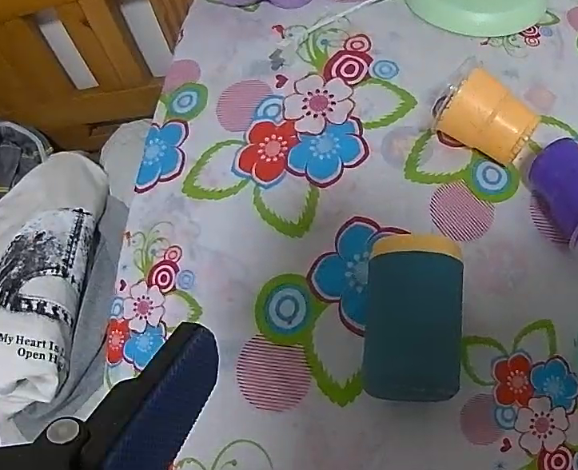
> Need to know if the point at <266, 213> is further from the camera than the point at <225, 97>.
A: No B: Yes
A
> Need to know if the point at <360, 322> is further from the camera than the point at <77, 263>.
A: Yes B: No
B
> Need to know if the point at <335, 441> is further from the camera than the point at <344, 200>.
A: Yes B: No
B
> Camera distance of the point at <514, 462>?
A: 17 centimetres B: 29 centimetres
B
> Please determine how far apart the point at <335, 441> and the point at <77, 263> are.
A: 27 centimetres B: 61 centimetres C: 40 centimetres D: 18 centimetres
C
